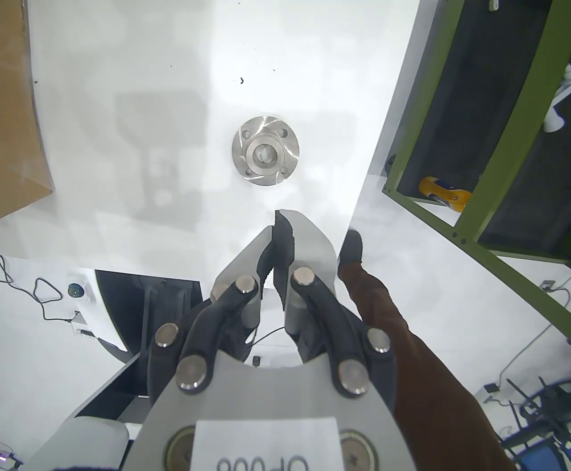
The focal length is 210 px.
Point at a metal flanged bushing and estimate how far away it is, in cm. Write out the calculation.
Position in the image: (264, 146)
Endpoints: (265, 116), (265, 185)
Size in pixels = 185 − 116 = 69 px
Real size ≈ 5.6 cm
Depth = focal length × real size / size in pixels = 210 × 5.6 / 69 = 17.0 cm
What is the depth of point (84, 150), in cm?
18.2
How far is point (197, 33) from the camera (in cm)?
14.5
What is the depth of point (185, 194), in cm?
20.2
